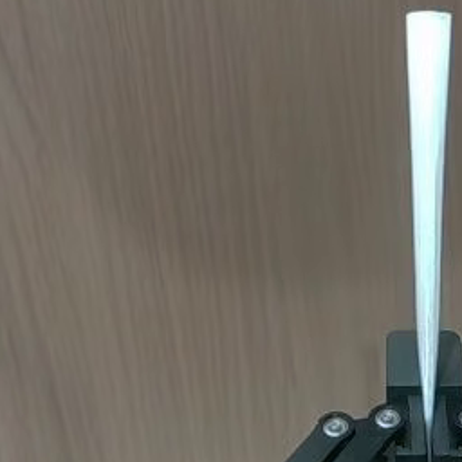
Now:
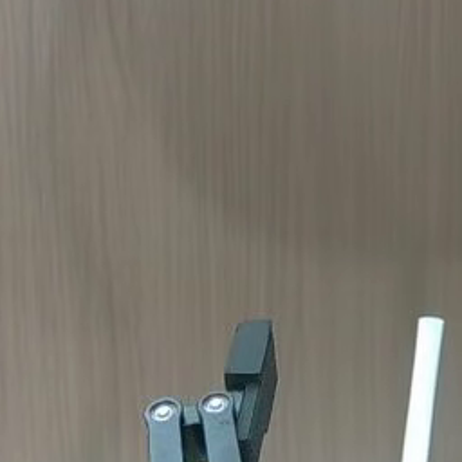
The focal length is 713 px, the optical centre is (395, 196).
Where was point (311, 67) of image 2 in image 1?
[268, 61]
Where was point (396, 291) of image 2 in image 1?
[395, 305]
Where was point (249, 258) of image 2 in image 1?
[220, 303]
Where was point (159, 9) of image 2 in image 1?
[63, 15]
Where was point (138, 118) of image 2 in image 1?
[55, 158]
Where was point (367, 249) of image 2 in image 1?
[358, 265]
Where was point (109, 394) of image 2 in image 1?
out of view
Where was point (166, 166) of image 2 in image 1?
[101, 212]
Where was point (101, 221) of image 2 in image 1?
[26, 293]
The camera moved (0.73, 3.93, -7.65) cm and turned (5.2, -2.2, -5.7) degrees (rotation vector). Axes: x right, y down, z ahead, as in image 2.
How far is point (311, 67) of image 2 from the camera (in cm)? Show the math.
Match in image 1: (268, 61)
Lens distortion: small
Without the rotation = (268, 61) rotated by (-5.2, 2.2, 5.7) degrees = (308, 117)
Shift in y = 117 - 67 = 50 px
Pixels from centre = 117 - 196 = -79 px
Depth = (focal length × move down - pixels from centre × move ahead) / shift = (713 × 3.93 - (-79) × (-7.65)) / 50 = (2802.09 - 604.35) / 50 = 2197.74 / 50 = 44.0 cm
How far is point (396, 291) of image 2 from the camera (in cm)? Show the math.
Match in image 1: (395, 305)
Lens distortion: small
Without the rotation = (395, 305) rotated by (-5.2, 2.2, 5.7) degrees = (408, 373)
Shift in y = 373 - 291 = 82 px
Pixels from centre = 373 - 196 = 177 px
Depth = (focal length × move down - pixels from centre × move ahead) / shift = (713 × 3.93 - 177 × (-7.65)) / 82 = (2802.09 - (-1354.05)) / 82 = 4156.14 / 82 = 50.7 cm
